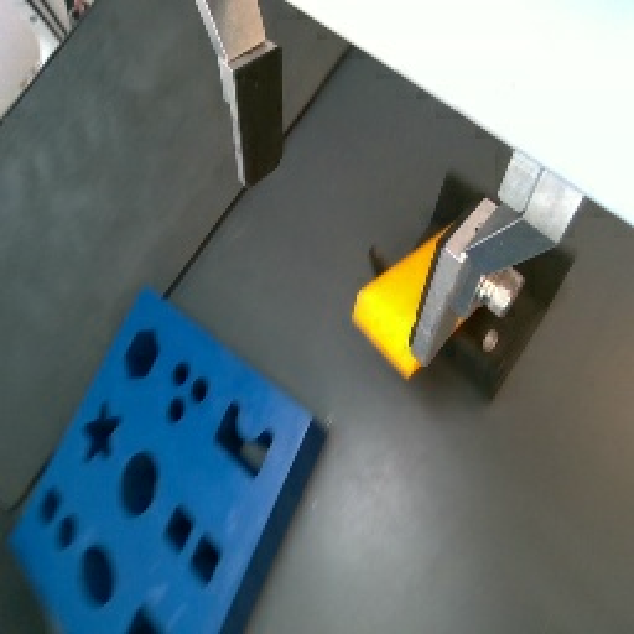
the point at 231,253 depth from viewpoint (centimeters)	46.2
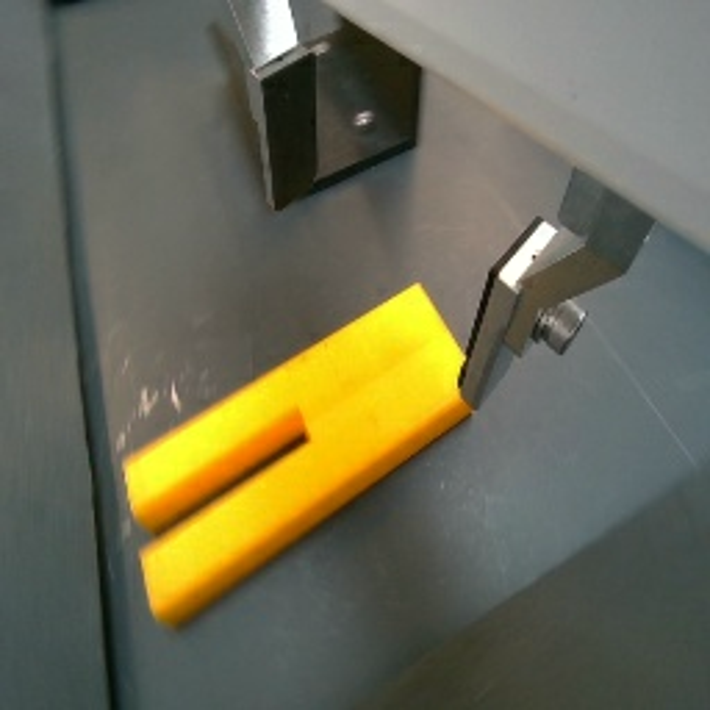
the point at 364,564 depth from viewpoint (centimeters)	18.2
